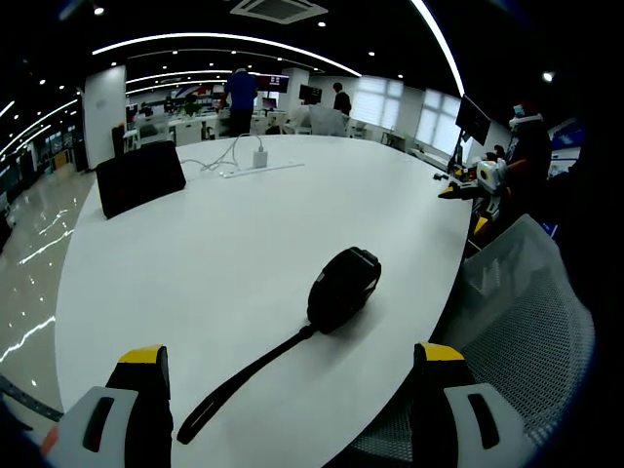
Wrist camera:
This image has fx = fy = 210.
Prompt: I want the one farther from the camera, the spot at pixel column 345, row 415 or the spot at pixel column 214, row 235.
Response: the spot at pixel column 214, row 235

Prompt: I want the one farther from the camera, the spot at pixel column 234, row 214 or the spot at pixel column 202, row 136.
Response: the spot at pixel column 202, row 136

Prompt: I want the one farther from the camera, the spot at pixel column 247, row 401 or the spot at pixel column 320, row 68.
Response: the spot at pixel column 320, row 68

